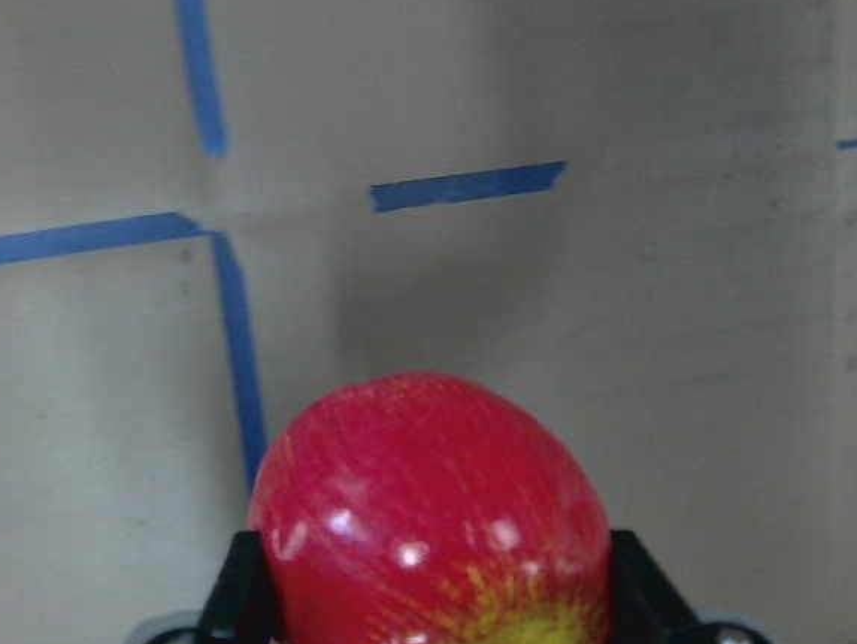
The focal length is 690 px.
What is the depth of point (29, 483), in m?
0.27
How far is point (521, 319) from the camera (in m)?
0.27
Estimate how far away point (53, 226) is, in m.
0.25
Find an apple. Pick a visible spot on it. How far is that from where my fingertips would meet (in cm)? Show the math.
Where the fingertips would meet: pixel (439, 552), depth ≈ 16.0 cm
Apple: pixel (430, 526), depth ≈ 12.7 cm
Forward = object depth − fingertip depth = 12.7 − 16.0 = -3.3 cm
Right of the fingertips ≈ -0.4 cm
Down from the fingertips ≈ -1.7 cm
Straight-line distance = √(forward² + right² + down²) = √((-3.3)² + (-0.4)² + (-1.7)²) = 3.7 cm
